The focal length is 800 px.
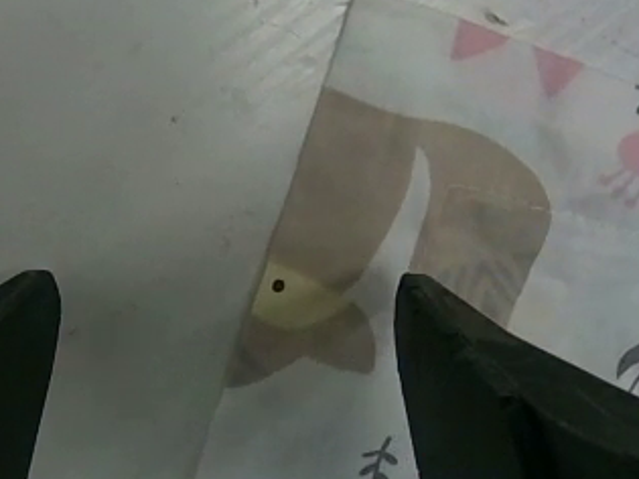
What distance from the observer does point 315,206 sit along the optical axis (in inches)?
5.85

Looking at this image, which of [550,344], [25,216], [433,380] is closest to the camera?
[433,380]

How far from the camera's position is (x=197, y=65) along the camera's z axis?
14.0 centimetres

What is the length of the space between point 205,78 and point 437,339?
61 mm

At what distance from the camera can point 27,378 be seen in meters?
0.130

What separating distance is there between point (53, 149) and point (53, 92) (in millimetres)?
10

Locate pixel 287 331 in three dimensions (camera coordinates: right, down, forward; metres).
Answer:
(-0.007, 0.018, 0.154)

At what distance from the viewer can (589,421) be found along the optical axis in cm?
8.1

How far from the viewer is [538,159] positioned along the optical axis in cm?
15.4

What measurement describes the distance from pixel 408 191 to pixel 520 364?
5.8 centimetres

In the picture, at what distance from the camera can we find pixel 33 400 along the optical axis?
0.133 metres

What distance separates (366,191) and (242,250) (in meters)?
0.026

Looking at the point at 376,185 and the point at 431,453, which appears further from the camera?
the point at 376,185

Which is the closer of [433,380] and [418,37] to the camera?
[433,380]

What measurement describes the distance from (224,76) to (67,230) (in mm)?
40

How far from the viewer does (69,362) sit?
0.487 ft

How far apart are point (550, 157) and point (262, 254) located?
58 mm

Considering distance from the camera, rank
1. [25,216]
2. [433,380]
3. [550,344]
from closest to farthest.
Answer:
[433,380] → [25,216] → [550,344]

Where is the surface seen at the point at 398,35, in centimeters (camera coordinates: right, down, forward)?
(1.4, -3.7, 14.3)

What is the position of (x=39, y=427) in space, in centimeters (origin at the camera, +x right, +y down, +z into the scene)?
(-5.4, 3.6, 15.0)

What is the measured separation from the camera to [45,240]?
0.466 feet

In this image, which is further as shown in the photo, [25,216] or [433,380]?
[25,216]

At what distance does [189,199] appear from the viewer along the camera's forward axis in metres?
0.145
